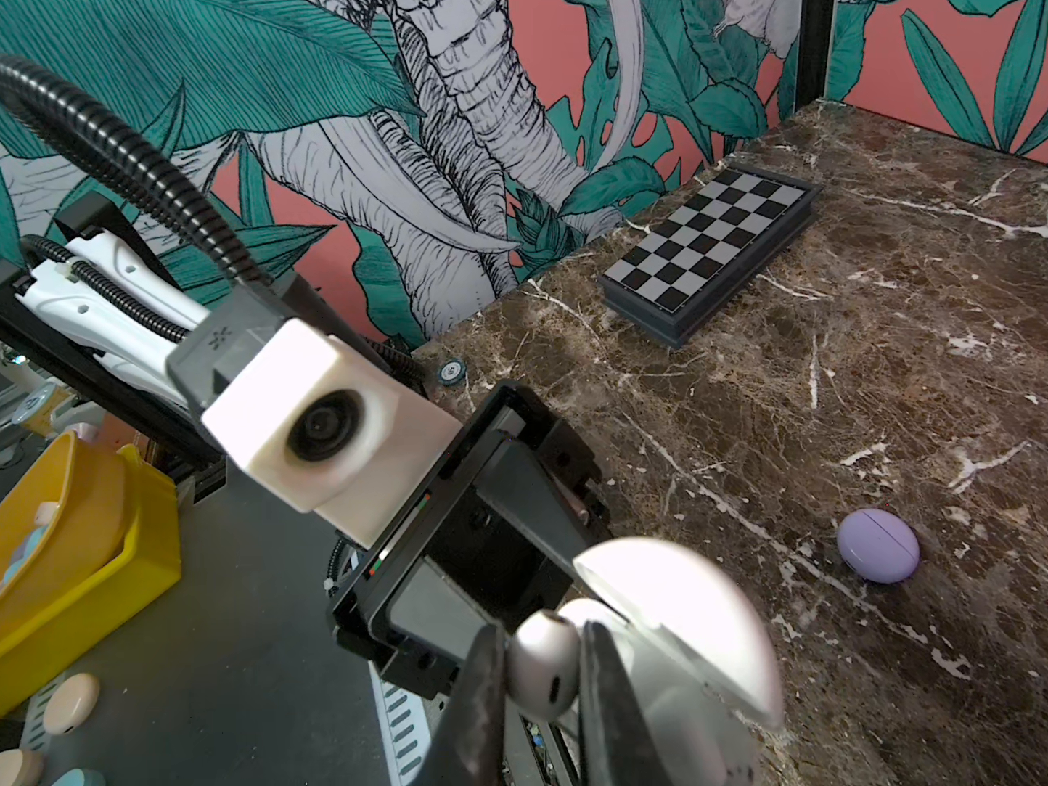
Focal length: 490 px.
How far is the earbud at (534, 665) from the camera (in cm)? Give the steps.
True size ≈ 1.2 cm
Edge pixels: (506, 665), (578, 665)
Apparent size = 578 - 506 = 72 px
Depth = focal length * true size / apparent size = 490 * 1.2 / 72 = 8.2 cm
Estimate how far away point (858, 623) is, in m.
0.345
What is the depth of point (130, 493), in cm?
54.6
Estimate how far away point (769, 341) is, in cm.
50.6
